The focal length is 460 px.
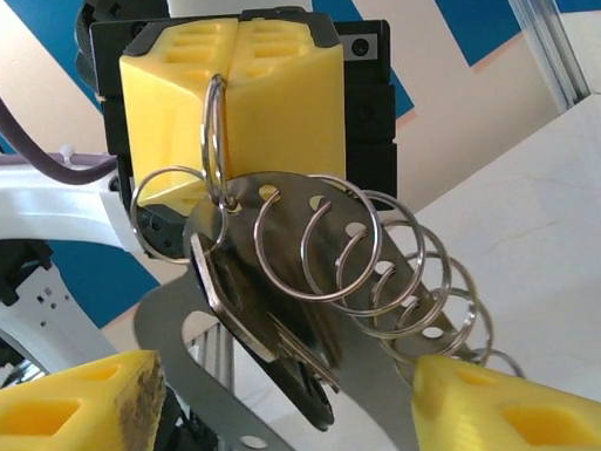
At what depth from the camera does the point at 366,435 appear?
1.598ft

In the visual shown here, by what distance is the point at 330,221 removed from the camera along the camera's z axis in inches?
3.63

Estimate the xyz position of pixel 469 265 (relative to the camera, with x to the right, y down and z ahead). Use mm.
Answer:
(211, 50, 587)

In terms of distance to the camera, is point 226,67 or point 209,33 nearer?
point 226,67

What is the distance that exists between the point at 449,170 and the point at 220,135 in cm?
79.0

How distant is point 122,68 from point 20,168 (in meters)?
0.283

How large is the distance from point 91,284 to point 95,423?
2.654ft

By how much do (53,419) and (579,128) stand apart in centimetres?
77.4

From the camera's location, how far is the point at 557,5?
2.294 ft

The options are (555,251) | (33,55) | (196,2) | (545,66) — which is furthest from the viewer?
(545,66)

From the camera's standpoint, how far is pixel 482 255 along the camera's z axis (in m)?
0.592

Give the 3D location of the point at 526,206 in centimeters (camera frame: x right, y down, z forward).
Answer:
(29.7, -2.5, 61.6)

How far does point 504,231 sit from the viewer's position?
604mm

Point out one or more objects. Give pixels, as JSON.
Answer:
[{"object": "keyring", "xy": [172, 367]}, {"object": "dark key", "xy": [254, 302]}]

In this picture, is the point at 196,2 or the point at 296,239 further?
the point at 196,2

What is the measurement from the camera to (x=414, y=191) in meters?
0.822

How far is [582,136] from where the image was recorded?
66.0cm

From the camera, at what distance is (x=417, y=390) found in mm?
97
